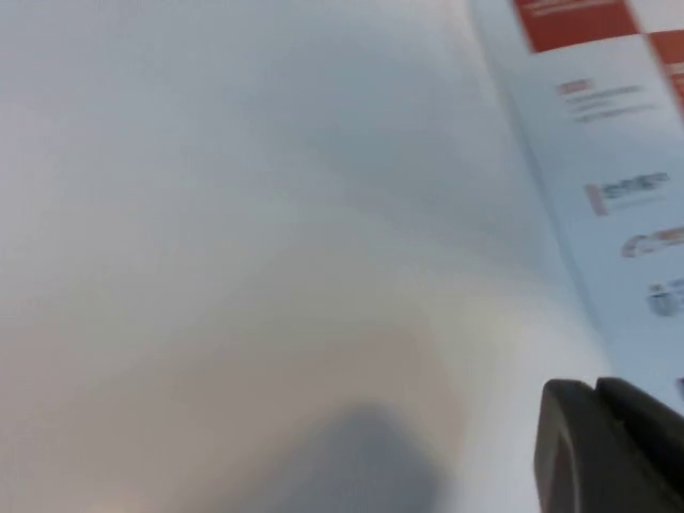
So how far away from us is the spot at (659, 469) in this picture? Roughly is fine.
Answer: That's 8 cm.
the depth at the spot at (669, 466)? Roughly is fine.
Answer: Close to 8 cm.
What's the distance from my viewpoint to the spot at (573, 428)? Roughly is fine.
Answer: The camera is 9 cm from the spot at (573, 428).
